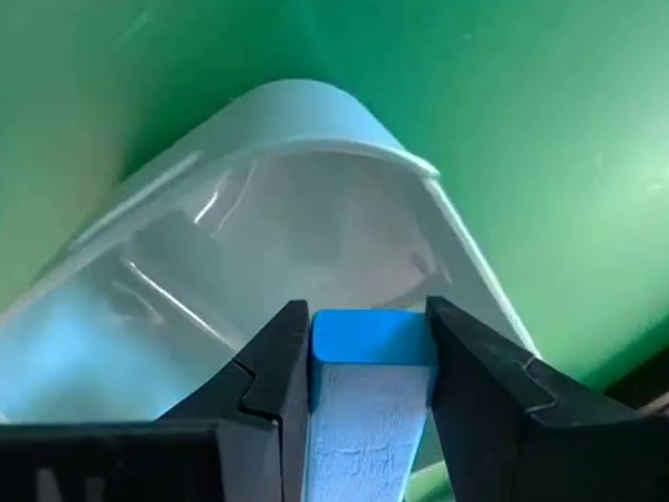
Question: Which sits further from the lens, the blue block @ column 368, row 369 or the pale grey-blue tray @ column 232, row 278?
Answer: pale grey-blue tray

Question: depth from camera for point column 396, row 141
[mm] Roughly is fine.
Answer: 142

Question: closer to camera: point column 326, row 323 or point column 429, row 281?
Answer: point column 326, row 323

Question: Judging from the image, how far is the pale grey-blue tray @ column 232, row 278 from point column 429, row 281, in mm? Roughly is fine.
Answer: 69

